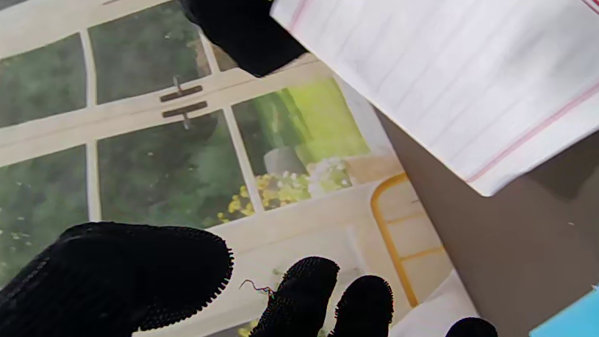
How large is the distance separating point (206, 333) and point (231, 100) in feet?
1.183

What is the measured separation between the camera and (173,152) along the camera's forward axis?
0.590m

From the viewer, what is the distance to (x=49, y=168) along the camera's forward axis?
579mm

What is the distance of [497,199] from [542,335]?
0.476 feet

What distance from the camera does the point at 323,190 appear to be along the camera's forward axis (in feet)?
1.835

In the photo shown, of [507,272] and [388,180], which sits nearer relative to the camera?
[507,272]

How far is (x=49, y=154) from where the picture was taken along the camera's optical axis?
59.5 cm

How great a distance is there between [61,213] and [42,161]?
0.103 m

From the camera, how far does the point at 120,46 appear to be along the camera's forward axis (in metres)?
0.738

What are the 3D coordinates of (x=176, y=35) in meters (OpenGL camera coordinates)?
(-0.222, 0.239, -0.751)

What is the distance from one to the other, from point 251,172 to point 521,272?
0.361 metres

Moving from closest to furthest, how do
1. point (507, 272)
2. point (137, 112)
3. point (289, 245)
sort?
1. point (507, 272)
2. point (289, 245)
3. point (137, 112)

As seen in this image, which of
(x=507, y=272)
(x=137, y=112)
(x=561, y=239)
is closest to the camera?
(x=561, y=239)

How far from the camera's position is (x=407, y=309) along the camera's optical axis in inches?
18.67

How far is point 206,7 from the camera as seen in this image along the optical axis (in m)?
0.267

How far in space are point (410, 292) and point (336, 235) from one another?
0.378 feet

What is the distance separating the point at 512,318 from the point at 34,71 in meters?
0.800

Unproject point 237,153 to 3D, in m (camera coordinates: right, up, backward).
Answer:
(-0.090, 0.021, -0.591)

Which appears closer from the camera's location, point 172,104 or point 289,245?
point 289,245

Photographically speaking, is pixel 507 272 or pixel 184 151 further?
pixel 184 151

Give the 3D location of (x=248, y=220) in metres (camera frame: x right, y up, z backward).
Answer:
(-0.068, -0.069, -0.532)

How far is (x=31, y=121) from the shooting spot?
0.640 m

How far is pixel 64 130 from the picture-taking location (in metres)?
0.627
